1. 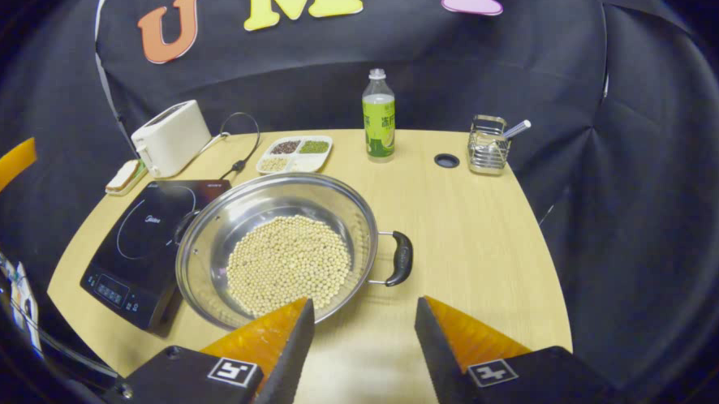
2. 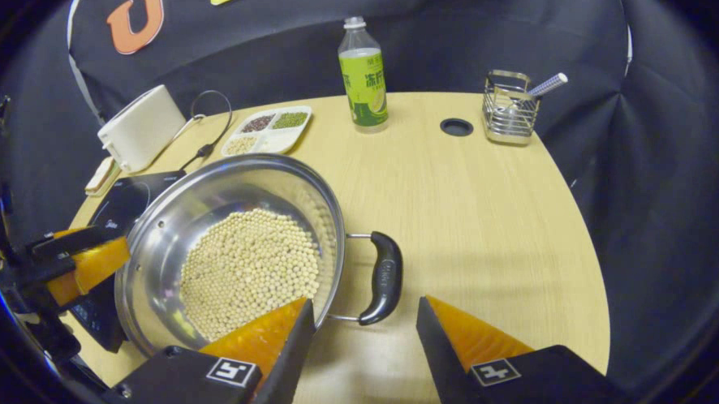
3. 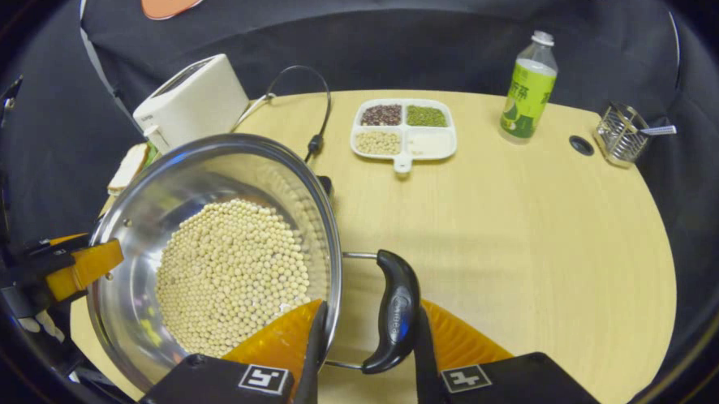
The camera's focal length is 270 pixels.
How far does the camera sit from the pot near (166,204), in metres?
0.228 meters

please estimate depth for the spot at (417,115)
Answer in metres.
0.402 meters

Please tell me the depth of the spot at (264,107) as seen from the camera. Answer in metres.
0.487 meters

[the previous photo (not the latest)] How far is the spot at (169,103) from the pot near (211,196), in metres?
0.475 meters

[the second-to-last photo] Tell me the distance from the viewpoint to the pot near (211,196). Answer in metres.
0.295 meters

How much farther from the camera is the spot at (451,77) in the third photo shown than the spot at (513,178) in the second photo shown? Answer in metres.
0.227 meters

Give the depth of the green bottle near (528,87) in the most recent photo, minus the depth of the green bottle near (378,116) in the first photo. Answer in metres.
-0.195 meters

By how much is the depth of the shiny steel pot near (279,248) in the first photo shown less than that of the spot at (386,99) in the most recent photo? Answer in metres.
0.093 meters

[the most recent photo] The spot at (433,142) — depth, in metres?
0.359 meters

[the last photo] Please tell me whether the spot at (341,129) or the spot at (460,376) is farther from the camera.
The spot at (341,129)

